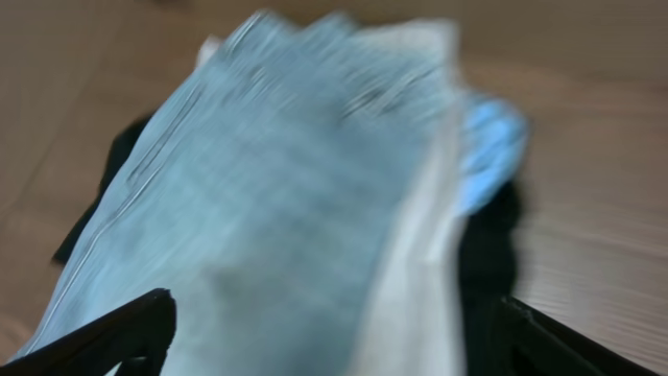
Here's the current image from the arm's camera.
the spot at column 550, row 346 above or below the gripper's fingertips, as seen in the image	below
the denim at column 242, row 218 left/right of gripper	left
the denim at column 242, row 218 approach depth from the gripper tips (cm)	15.3
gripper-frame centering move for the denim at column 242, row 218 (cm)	7.1 left / 6.3 down
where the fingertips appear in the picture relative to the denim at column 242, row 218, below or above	below
